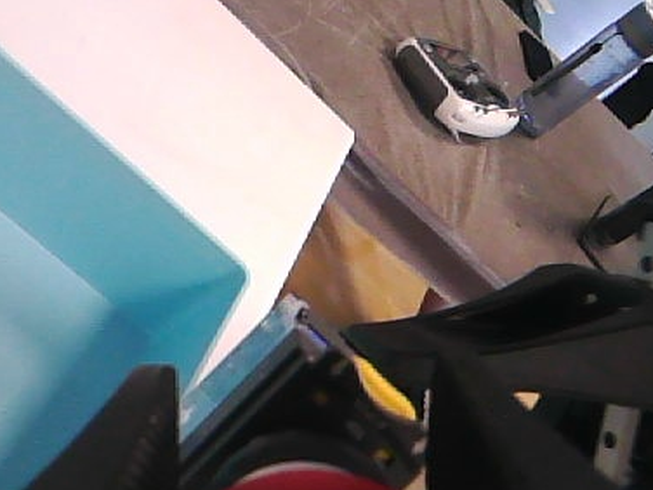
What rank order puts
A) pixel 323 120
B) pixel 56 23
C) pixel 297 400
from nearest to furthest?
pixel 297 400
pixel 56 23
pixel 323 120

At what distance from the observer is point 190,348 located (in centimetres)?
53.9

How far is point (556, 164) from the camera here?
1.42 metres

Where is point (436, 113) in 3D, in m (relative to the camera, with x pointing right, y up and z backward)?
(0.153, 0.182, -1.182)

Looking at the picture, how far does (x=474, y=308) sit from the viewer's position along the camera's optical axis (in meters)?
0.22

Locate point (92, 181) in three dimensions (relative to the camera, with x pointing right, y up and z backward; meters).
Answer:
(-0.149, 0.041, -0.544)

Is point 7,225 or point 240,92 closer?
point 7,225

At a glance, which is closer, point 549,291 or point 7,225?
point 549,291

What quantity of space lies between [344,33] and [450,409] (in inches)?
43.26

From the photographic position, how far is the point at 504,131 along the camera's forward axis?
1.28 metres

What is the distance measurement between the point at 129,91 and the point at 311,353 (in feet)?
2.08

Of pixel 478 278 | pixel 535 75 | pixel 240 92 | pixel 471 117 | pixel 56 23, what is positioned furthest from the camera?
pixel 535 75

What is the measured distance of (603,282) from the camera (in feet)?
0.74

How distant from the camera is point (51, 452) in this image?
1.704 ft

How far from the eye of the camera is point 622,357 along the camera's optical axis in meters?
0.21

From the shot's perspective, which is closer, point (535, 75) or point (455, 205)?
point (455, 205)

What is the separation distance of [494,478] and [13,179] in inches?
20.68

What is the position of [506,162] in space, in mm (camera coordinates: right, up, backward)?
(270, 124, -1281)

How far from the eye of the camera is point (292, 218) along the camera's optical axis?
2.689ft

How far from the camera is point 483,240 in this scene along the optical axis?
110.4 centimetres

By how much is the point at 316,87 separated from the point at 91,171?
0.52 meters

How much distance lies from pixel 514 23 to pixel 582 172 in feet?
1.56

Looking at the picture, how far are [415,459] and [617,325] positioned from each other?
0.312 ft
